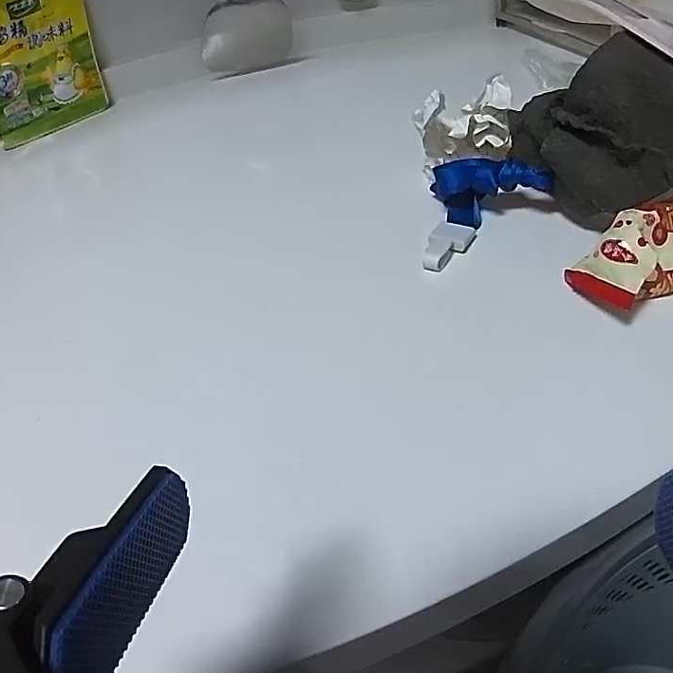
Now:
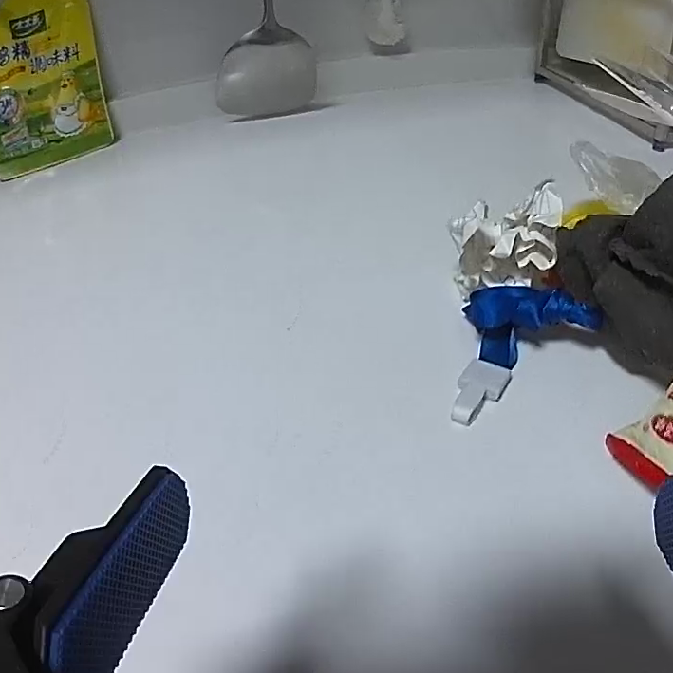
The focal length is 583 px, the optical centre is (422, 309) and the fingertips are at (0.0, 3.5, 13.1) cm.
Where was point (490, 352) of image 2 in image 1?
[456, 217]
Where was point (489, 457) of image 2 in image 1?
[459, 303]
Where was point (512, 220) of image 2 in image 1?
[468, 111]
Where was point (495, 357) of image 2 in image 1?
[460, 220]
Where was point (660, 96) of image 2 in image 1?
out of view
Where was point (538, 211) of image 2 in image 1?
[489, 98]
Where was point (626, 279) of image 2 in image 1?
[569, 140]
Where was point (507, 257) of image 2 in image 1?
[464, 137]
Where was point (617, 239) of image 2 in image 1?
[557, 108]
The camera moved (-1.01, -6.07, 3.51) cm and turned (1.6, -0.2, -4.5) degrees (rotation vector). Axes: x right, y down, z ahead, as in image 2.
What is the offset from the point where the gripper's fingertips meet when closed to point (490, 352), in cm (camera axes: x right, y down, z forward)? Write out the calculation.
In image 1: (456, 217)
Lens distortion: small
With the camera's turn undone = (456, 217) rotated by (-1.6, 0.2, 4.5) degrees = (464, 237)
Parallax in y = 237 - 352 = -115 px
Pixels from centre = 237 - 309 = -72 px
Depth = (focal length * move down - pixels from centre * move ahead) / parallax = (583 * (-6.07) - (-72) * 3.51) / (-115) = (-3538.81 - (-252.72)) / (-115) = -3286.09 / (-115) = 28.6 cm
Right of the camera = (x - centre x) * depth / focal length = (490 - 422) * 28.6 / 583 = 3.3 cm
Down from the camera = (y - centre y) * depth / focal length = (352 - 309) * 28.6 / 583 = 2.1 cm
Offset = (right, down, depth) - fingertips = (3.3, 2.1, 28.6) - (0.0, 3.5, 13.1) = (3.3, -1.4, 15.5) cm
Between the fingers? no
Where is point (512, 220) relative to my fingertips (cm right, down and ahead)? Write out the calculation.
In image 1: (468, 111)
Lens distortion: too large to triangulate
Depth by eye ~ 30.7 cm
Right of the camera = (x - centre x) * depth / focal length = (512 - 422) * 30.7 / 583 = 4.7 cm
Down from the camera = (y - centre y) * depth / focal length = (220 - 309) * 30.7 / 583 = -4.7 cm
Offset = (right, down, depth) - fingertips = (4.7, -4.7, 30.7) - (0.0, 3.5, 13.1) = (4.7, -8.2, 17.6) cm
Between the fingers? no
